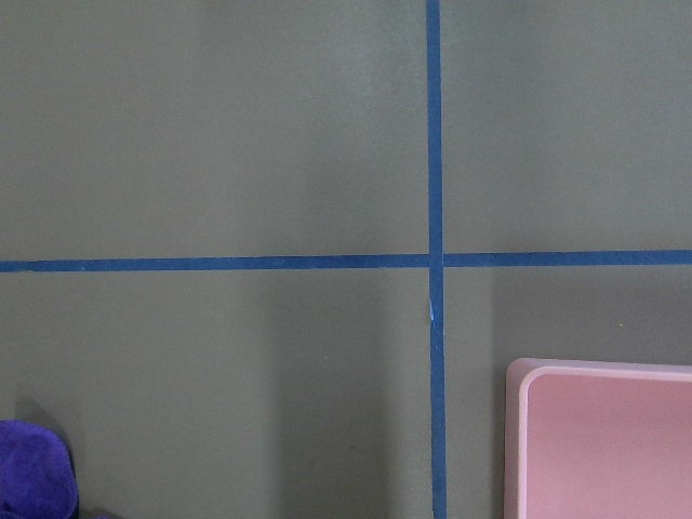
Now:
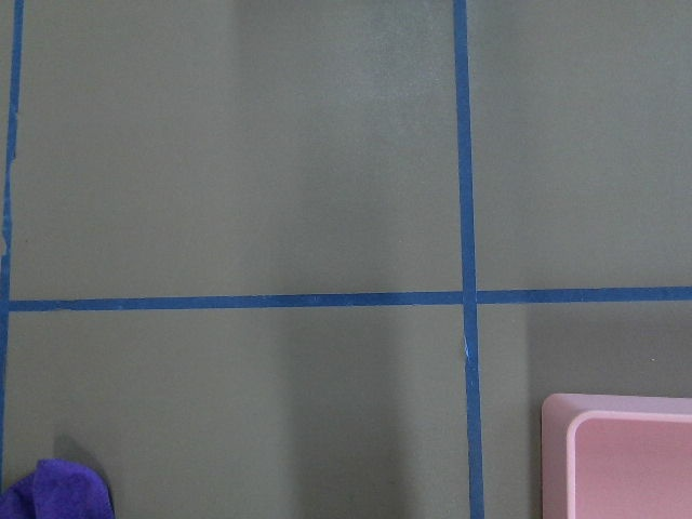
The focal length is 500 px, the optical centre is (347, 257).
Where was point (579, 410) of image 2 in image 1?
[534, 367]
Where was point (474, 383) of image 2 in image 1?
[438, 347]
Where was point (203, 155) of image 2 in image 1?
[169, 113]
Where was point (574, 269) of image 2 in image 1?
[543, 232]
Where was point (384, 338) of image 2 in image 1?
[348, 302]
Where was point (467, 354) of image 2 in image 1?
[432, 317]
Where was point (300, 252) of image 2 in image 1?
[265, 213]
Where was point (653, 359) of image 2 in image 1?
[621, 324]
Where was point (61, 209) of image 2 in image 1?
[24, 168]
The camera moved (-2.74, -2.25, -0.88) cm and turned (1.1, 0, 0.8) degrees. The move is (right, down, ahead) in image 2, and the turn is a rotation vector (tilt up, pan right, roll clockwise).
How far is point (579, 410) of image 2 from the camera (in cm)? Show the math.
In image 1: (534, 367)
Lens distortion: small
With the camera's turn undone = (534, 367) rotated by (-1.1, 0, -0.8) degrees = (536, 374)
Parallax in x = 536 - 579 = -43 px
Pixels from centre = 536 - 347 = 189 px
Depth = (focal length × move right - pixels from centre × move ahead) / parallax = (500 × (-2.74) - 189 × (-0.88)) / (-43) = (-1370 - (-166.32)) / (-43) = -1203.68 / (-43) = 28.0 cm
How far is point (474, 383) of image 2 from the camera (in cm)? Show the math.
In image 1: (438, 347)
Lens distortion: small
With the camera's turn undone = (438, 347) rotated by (-1.1, 0, -0.8) degrees = (440, 356)
Parallax in x = 440 - 474 = -34 px
Pixels from centre = 440 - 347 = 93 px
Depth = (focal length × move right - pixels from centre × move ahead) / parallax = (500 × (-2.74) - 93 × (-0.88)) / (-34) = (-1370 - (-81.84)) / (-34) = -1288.16 / (-34) = 37.9 cm
